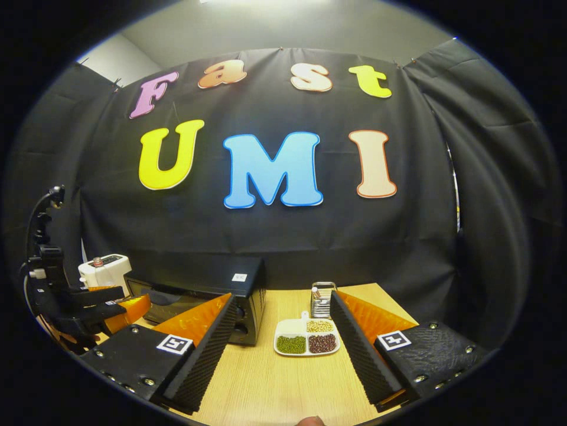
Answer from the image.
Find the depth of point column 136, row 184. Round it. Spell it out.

Twenty-five inches

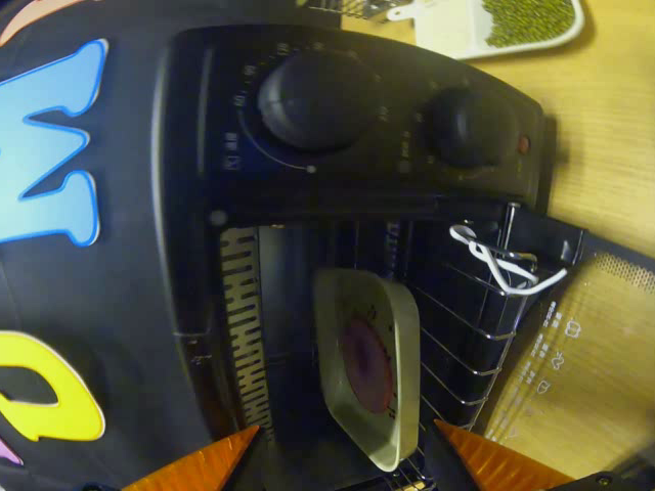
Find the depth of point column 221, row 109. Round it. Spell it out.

Three inches

